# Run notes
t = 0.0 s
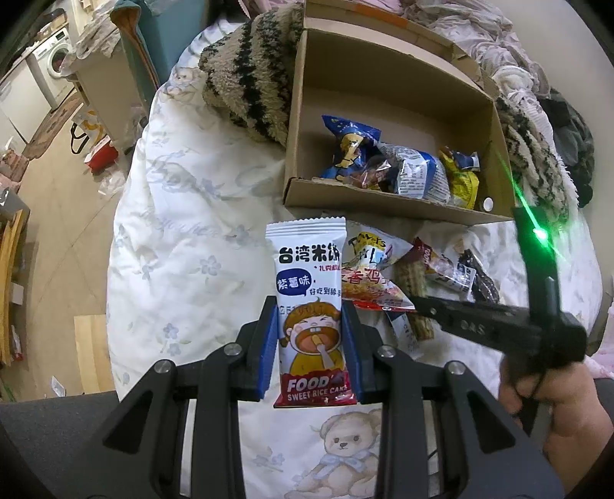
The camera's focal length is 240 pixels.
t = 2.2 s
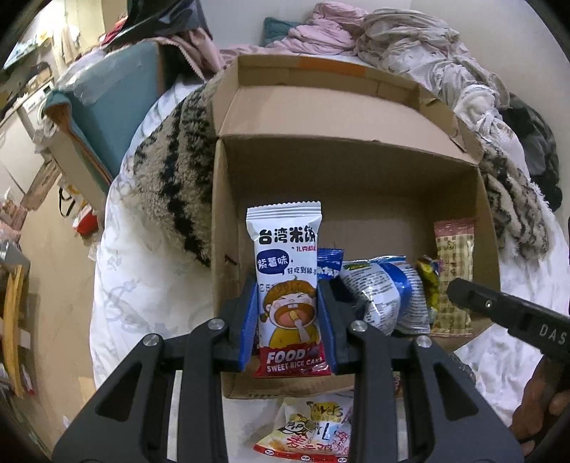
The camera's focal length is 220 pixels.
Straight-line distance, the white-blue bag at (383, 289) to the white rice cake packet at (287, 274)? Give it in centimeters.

Estimated: 11.8 centimeters.

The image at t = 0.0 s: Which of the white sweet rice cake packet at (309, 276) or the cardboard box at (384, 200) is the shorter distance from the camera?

It's the white sweet rice cake packet.

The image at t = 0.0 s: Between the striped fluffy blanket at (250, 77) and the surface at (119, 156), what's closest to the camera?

the striped fluffy blanket at (250, 77)

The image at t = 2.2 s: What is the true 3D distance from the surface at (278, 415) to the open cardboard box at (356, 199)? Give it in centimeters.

Roughly 26.3 centimeters in a straight line.

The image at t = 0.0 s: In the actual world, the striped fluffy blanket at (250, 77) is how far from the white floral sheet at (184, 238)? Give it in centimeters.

About 21.0 centimeters apart.

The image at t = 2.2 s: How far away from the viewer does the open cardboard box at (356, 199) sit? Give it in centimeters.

Close to 26.1 centimeters.

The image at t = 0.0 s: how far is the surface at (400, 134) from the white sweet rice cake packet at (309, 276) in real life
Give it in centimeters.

Approximately 28.4 centimeters.

